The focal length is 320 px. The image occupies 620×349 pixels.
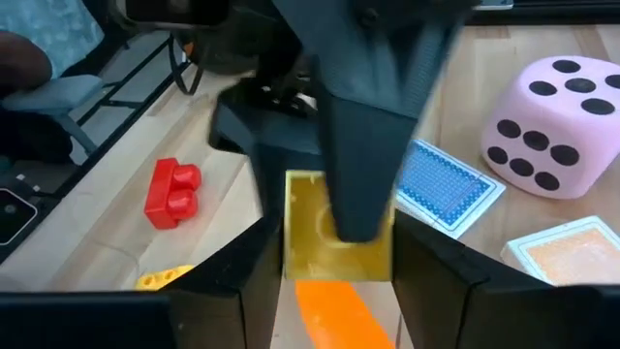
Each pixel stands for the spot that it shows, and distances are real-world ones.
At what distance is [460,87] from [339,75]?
0.321 metres

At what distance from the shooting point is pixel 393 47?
0.313ft

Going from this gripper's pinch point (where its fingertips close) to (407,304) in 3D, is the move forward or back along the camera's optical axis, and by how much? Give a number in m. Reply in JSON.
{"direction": "back", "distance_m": 0.023}

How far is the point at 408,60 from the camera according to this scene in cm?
9.2

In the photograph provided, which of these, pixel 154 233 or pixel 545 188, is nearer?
pixel 545 188

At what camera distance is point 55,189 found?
35.2 centimetres

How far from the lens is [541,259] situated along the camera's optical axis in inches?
7.97

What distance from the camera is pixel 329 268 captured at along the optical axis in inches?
3.76

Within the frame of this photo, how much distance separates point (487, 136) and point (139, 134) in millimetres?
387

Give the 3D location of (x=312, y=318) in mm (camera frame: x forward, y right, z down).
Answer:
(192, 3, 89)

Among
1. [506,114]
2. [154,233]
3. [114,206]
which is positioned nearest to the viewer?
[506,114]

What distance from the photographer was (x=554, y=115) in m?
0.204

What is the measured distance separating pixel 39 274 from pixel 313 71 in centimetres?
33.6

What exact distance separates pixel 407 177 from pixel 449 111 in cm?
11.7

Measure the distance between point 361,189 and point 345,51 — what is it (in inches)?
1.46

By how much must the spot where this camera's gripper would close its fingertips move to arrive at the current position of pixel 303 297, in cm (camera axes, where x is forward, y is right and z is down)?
(9.2, -1.3, 6.0)

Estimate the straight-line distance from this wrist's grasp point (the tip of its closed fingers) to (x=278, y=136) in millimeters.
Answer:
55

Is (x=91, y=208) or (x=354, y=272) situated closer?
(x=354, y=272)

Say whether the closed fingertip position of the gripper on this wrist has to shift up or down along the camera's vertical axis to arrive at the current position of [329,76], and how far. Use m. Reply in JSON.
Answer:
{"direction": "up", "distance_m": 0.044}

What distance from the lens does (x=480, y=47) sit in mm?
395

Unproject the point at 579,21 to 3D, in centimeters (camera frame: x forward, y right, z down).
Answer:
(38.6, 33.5, -18.5)

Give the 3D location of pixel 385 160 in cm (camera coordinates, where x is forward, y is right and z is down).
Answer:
(8.6, 2.1, -0.3)

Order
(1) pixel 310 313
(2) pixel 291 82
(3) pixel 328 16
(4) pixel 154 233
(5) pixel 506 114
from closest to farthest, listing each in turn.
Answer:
(3) pixel 328 16 → (2) pixel 291 82 → (1) pixel 310 313 → (5) pixel 506 114 → (4) pixel 154 233

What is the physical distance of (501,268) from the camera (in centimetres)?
6.5

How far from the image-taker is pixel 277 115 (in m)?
0.148

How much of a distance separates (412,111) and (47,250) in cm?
36.3

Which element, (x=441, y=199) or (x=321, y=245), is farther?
(x=441, y=199)
